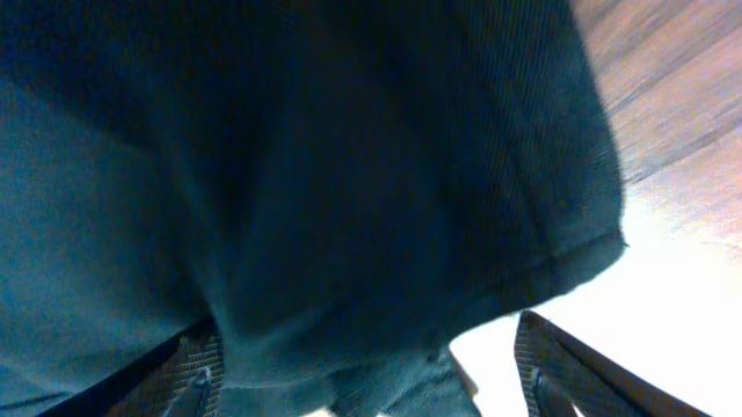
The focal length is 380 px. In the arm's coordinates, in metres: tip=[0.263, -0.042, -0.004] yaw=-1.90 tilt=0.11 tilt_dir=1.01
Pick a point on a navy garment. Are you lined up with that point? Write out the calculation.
Navy garment: at (315, 172)
Where the gripper would land: (367, 342)
Offset right in the picture ≈ -0.011 m
Offset up in the picture ≈ 0.044 m
Picture right, in the arm's axes = (cos(yaw), sin(yaw)) = (cos(-1.90), sin(-1.90)) = (-0.323, -0.946)
Picture up, in the arm's axes = (-sin(yaw), cos(yaw)) = (0.946, -0.323)
Move = offset right × picture right + offset up × picture up = -0.011 × (-0.323, -0.946) + 0.044 × (0.946, -0.323) = (0.045, -0.004) m
Goal = tip + move = (0.263, -0.042) + (0.045, -0.004) = (0.308, -0.046) m
Length of the move = √(0.045² + (-0.004)²) = 0.045 m
Lined up (within 0.02 m)? 0.045 ≥ 0.02, so no
